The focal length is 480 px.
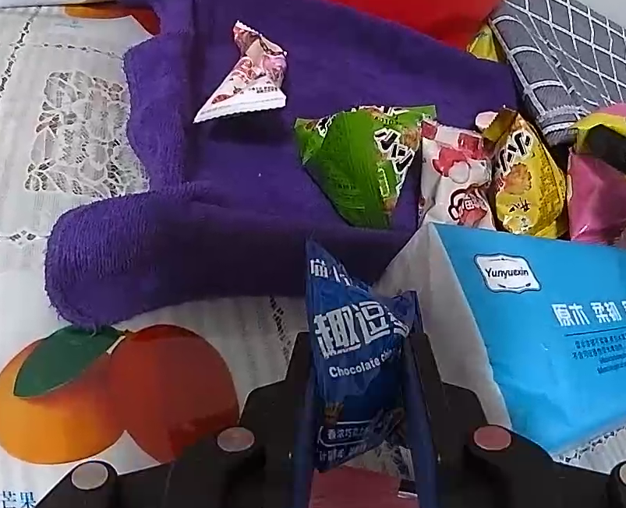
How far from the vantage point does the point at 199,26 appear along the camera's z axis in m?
0.243

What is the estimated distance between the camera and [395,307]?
4.86 inches

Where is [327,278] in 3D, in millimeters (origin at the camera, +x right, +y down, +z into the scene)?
(3, 6, 117)

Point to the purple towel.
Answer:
(229, 184)

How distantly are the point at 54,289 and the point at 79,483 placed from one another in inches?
3.33

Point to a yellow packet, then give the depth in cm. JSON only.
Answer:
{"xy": [525, 176], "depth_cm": 24.4}

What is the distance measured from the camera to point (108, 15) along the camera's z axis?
0.244 meters

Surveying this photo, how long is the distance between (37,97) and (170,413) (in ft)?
0.503

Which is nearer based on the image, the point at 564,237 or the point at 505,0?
the point at 564,237

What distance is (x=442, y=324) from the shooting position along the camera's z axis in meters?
0.150

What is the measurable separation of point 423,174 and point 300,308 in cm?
9.0

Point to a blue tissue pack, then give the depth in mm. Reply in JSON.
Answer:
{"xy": [557, 332], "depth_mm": 148}

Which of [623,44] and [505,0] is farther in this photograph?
[623,44]

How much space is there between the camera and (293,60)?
28.8 centimetres

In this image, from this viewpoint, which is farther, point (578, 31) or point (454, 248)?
point (578, 31)

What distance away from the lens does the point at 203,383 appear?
0.504 ft

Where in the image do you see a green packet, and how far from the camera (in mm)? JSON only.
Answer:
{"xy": [362, 160], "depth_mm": 186}

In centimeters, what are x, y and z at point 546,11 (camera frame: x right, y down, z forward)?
(25.1, -26.5, 42.9)

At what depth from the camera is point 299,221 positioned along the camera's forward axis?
163 mm

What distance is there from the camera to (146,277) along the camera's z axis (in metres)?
0.149

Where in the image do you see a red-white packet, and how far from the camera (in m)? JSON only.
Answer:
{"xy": [455, 184], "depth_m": 0.224}

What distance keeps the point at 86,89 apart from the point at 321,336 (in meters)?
0.175

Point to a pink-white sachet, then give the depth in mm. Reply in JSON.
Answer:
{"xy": [245, 75], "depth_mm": 216}
